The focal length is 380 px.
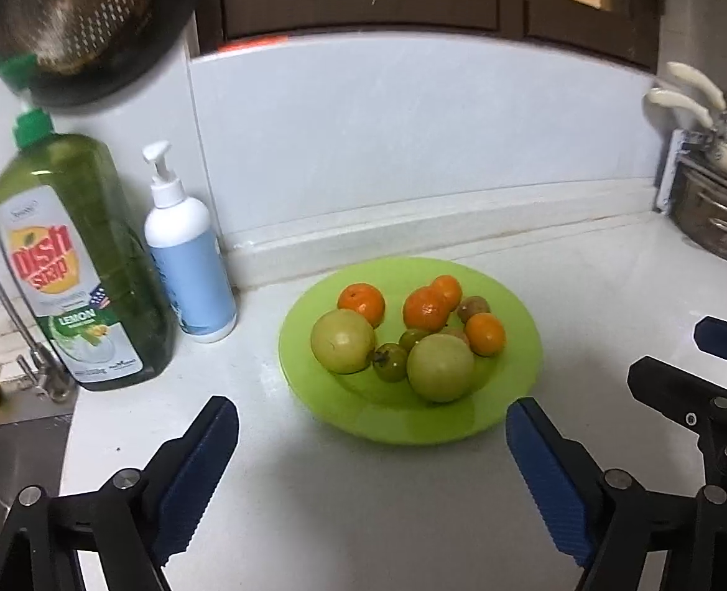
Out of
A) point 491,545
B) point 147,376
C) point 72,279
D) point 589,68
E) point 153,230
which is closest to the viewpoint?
point 491,545

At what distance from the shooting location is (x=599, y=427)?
0.244m

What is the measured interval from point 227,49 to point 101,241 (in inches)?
8.35

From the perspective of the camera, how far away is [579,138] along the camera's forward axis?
0.443 metres

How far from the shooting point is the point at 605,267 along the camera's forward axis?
414mm

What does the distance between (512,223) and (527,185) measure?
5.8 centimetres

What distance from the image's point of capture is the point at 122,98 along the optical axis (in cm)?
26.6

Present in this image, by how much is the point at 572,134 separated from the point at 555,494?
0.511m

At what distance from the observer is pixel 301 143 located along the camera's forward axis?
354mm

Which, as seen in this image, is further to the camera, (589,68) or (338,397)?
(589,68)

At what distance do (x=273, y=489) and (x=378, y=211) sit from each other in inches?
12.08

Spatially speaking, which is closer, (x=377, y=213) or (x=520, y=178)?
(x=377, y=213)

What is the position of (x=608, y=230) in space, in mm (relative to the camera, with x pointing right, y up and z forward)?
(374, 100, 492)

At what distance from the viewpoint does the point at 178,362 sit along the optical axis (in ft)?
1.067

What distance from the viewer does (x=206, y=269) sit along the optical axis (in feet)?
0.992

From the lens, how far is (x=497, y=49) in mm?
343

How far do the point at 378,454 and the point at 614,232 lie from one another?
0.488m

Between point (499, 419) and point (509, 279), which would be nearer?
point (499, 419)

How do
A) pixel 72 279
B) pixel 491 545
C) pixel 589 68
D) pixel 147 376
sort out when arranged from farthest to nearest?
1. pixel 589 68
2. pixel 147 376
3. pixel 72 279
4. pixel 491 545

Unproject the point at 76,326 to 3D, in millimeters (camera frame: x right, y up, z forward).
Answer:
(-230, -25, 243)

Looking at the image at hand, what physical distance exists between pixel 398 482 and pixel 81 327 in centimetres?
26.8

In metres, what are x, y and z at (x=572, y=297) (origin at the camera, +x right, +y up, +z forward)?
(0.227, -0.002, 0.372)

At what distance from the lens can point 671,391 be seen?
103mm
